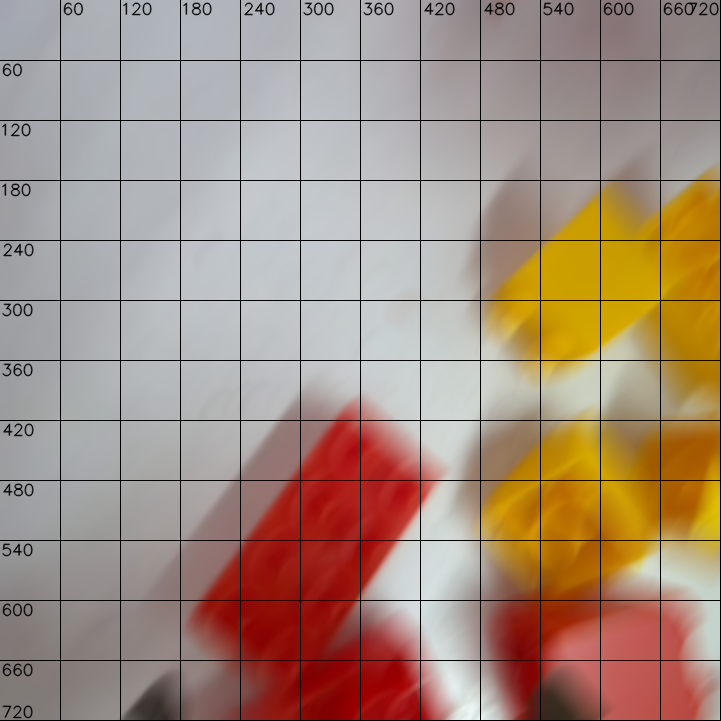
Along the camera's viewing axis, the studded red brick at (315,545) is 136 mm out.
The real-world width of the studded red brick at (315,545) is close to 31 mm.
